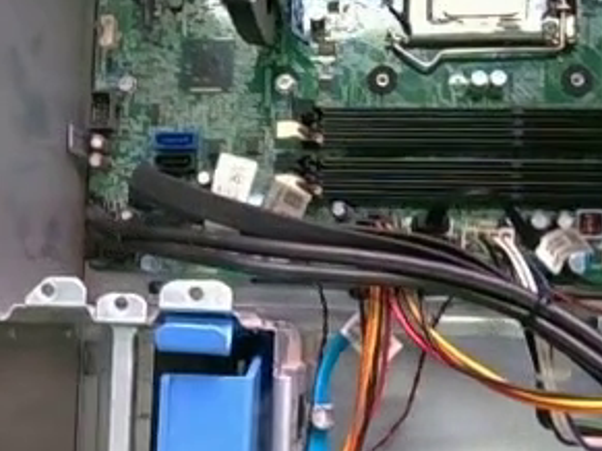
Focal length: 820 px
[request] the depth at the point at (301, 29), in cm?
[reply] ~34.3 centimeters
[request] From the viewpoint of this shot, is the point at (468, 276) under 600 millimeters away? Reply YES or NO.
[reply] YES
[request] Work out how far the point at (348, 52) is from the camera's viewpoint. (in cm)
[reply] ~34.1 centimeters
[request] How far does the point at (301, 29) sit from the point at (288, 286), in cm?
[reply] ~10.5 centimeters
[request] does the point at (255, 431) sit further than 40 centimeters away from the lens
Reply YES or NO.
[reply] NO
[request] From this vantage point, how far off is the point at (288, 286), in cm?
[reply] ~33.9 centimeters
